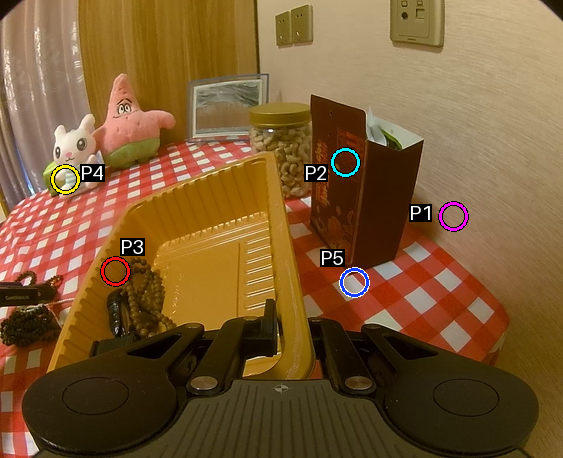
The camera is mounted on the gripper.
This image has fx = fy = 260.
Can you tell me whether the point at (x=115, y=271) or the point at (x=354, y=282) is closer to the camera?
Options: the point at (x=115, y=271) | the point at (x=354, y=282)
the point at (x=115, y=271)
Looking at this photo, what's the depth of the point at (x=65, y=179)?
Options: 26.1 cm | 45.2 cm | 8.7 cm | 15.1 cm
45.2 cm
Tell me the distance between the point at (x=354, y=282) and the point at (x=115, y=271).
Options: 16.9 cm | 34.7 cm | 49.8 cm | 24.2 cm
24.2 cm
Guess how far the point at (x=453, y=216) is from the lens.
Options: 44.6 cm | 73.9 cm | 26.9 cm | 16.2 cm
26.9 cm
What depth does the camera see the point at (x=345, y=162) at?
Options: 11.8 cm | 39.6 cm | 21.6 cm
21.6 cm
